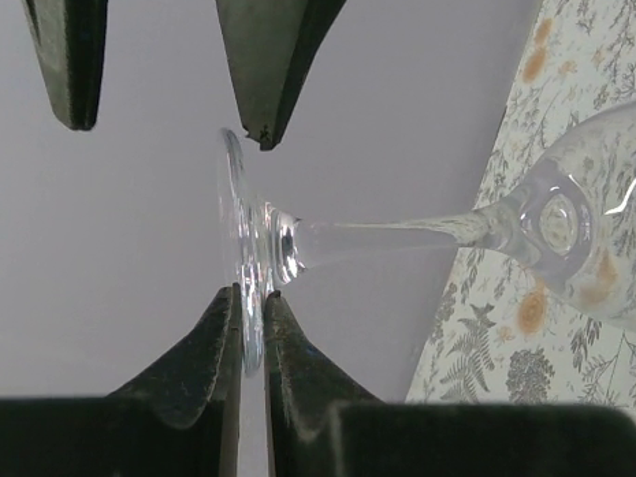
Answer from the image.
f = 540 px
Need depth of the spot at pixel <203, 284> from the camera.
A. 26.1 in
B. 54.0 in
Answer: A.
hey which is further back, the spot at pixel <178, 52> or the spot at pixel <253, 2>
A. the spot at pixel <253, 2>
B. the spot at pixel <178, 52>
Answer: B.
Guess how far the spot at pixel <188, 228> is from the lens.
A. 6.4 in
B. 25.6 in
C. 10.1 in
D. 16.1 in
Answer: B.
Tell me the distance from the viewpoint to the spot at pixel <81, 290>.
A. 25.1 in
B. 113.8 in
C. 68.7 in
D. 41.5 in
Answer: A.
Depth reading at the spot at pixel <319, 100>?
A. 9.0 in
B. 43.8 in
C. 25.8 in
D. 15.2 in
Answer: C.
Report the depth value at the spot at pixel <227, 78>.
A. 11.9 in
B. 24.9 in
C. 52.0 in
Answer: B.
